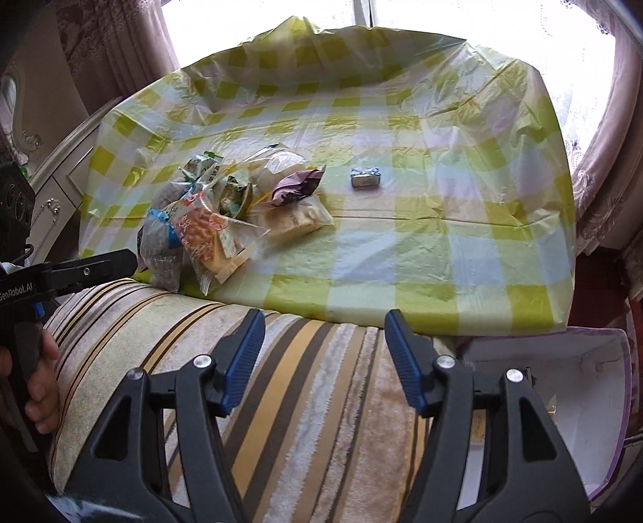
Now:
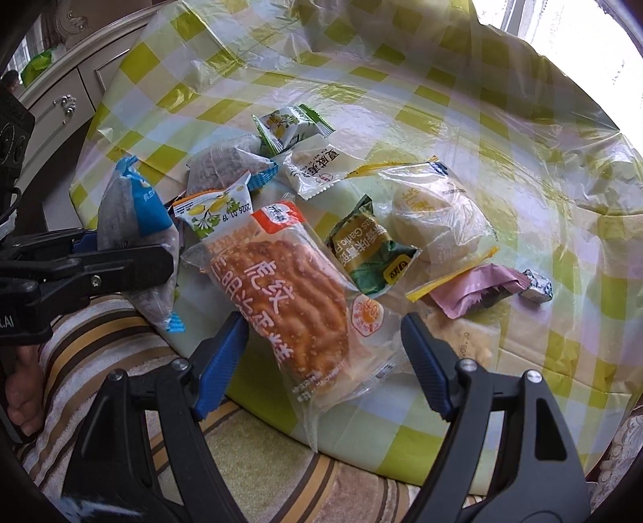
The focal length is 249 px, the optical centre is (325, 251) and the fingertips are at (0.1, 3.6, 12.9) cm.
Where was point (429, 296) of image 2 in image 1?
[267, 203]
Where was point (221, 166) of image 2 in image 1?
[167, 193]
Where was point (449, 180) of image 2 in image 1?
[275, 149]
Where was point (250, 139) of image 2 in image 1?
[179, 178]
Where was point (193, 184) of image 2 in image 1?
[156, 207]
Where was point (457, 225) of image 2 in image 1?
[274, 165]
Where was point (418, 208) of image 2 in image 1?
[255, 168]
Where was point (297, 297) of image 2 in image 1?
[197, 226]
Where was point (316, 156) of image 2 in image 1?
[210, 172]
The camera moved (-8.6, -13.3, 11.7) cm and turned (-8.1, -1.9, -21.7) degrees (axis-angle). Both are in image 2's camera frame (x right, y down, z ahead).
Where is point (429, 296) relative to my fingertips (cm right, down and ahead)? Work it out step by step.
Same point in image 1: (267, 203)
Lens distortion: small
With the camera's turn undone = (267, 203) rotated by (8.1, 1.9, 21.7) degrees = (302, 149)
Disparity in y = 149 − 296 = -147 px
Pixels from centre = 149 − 251 = -102 px
Depth = (focal length × move down − pixels from centre × move ahead) ÷ disparity = (249 × (-13.3) − (-102) × 11.7) ÷ (-147) = (-3311.7 − (-1193.4)) ÷ (-147) = -2118.3 ÷ (-147) = 14.4 cm
Right of the camera ≈ 6.6 cm
Down from the camera ≈ 2.8 cm
From the fingertips = (right, down, depth) − fingertips = (6.6, 2.8, 14.4) − (0.1, 3.6, 12.9) = (6.5, -0.8, 1.5) cm
If I closed now, would that point be between the fingertips? no
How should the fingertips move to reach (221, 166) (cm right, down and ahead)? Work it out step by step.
Same point in image 1: (167, 193)
Lens distortion: too large to triangulate
Depth ≈ 16.0 cm
Right of the camera ≈ -7.4 cm
Down from the camera ≈ -6.1 cm
From the fingertips = (right, down, depth) − fingertips = (-7.4, -6.1, 16.0) − (0.1, 3.6, 12.9) = (-7.5, -9.7, 3.1) cm
If I closed now, would that point be between the fingertips? no
